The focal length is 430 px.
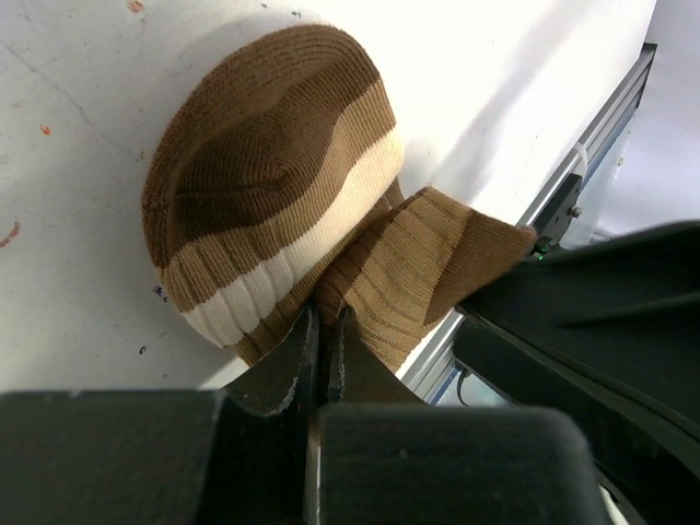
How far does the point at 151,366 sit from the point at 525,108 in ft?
0.753

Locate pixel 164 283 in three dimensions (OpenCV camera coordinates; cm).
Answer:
(-4.3, 0.4, 10.0)

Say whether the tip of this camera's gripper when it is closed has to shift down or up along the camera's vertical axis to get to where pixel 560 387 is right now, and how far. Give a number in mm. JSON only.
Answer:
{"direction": "down", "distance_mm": 31}

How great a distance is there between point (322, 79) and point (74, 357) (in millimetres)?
88

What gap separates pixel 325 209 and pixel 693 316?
0.352 ft

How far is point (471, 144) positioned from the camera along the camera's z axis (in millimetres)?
207

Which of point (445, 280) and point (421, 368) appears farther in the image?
point (421, 368)

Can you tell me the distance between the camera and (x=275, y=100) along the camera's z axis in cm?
10.1

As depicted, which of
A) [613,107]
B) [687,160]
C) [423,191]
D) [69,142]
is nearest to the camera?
[69,142]

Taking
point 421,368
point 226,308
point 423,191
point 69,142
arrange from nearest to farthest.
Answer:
point 69,142
point 226,308
point 423,191
point 421,368

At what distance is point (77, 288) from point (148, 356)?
29 mm

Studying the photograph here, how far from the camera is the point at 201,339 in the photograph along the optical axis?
0.410ft

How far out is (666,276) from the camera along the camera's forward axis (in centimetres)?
12.9

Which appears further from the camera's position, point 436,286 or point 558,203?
point 558,203

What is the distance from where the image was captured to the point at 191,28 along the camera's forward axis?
0.086 m

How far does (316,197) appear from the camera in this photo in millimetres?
113

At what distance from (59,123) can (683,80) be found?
57.1cm

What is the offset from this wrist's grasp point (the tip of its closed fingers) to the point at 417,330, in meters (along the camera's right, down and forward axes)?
(0.030, 0.006, 0.002)

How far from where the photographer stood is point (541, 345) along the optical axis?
128 millimetres

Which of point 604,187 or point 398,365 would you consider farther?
point 604,187

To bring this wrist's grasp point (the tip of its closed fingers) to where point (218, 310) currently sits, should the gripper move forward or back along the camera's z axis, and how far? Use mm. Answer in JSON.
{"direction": "back", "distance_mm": 40}

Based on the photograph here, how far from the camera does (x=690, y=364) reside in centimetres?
11.3

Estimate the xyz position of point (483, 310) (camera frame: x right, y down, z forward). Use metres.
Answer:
(0.045, 0.015, 0.141)

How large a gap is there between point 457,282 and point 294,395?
0.283 feet

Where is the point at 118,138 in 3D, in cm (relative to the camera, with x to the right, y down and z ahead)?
(-4.6, -2.5, 8.5)

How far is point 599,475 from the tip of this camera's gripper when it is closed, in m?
0.115

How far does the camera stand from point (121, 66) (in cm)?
8.0
